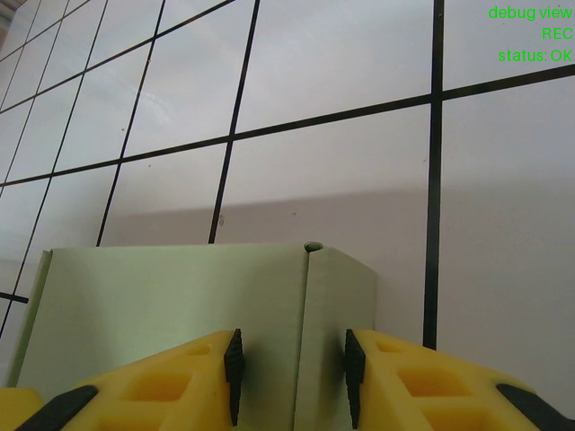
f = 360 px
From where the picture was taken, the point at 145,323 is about 11.8 cm away.
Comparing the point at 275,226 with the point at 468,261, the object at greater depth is the point at 275,226.
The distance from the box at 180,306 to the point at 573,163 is 12.3 cm.
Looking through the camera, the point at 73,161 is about 27.7 cm away.
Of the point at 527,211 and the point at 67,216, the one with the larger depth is the point at 67,216.
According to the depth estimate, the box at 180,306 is 11.1 cm from the camera.
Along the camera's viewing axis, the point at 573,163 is 10.0 cm out.
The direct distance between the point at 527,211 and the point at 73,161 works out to 29.9 cm.
